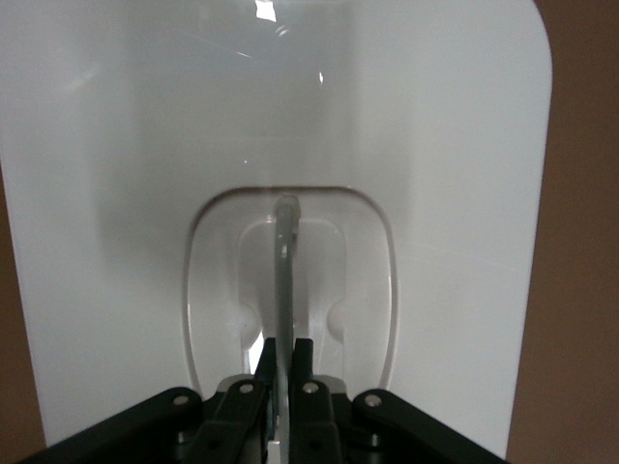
How far off is the surface at x=518, y=16 from whoever took this picture in cm?
Answer: 18.9 cm
which one is more distant the surface at x=280, y=301 or the surface at x=159, y=342
Answer: The surface at x=159, y=342
Distance between the surface at x=159, y=342 and the surface at x=280, y=301 please
Measure in cm.
Answer: 8.6 cm
the surface at x=252, y=127 further than 30 cm from cam
Answer: No
